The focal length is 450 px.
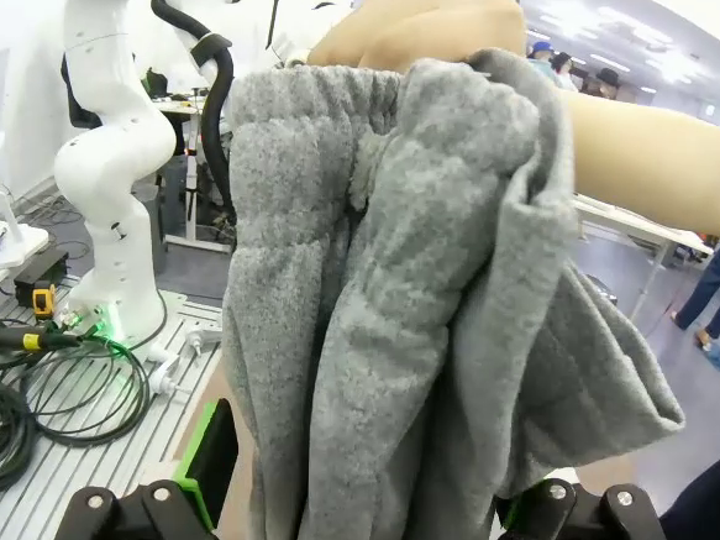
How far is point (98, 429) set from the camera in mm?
580

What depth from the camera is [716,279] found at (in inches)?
94.79

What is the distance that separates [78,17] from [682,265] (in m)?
5.372

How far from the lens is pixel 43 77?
8.417ft

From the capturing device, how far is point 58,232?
2.562 metres

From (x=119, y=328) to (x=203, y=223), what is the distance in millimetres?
2070

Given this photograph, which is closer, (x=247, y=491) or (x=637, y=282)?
(x=247, y=491)

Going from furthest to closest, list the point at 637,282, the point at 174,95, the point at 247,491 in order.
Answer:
1. the point at 637,282
2. the point at 174,95
3. the point at 247,491

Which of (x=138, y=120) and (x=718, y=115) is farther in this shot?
(x=718, y=115)

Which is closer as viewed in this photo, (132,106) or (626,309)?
(132,106)

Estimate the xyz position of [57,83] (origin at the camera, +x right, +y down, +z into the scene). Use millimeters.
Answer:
(-2387, -1498, 2740)

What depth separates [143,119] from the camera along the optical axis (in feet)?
2.157

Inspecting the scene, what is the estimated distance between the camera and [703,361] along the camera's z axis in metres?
2.424

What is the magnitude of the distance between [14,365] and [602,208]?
6.811 feet

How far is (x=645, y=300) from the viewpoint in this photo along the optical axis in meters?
3.050

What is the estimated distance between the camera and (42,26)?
7.630 feet

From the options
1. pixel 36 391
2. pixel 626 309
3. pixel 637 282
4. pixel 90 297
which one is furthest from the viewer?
pixel 637 282

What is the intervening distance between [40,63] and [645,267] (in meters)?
5.507

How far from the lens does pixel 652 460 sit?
1.623m

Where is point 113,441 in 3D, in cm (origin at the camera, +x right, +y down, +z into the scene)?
(-37.7, 25.9, 57.3)

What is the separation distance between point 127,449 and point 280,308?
638 mm

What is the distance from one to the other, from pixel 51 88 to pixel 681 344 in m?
5.079

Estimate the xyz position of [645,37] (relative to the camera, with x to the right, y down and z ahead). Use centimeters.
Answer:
(340.7, -282.0, 406.0)
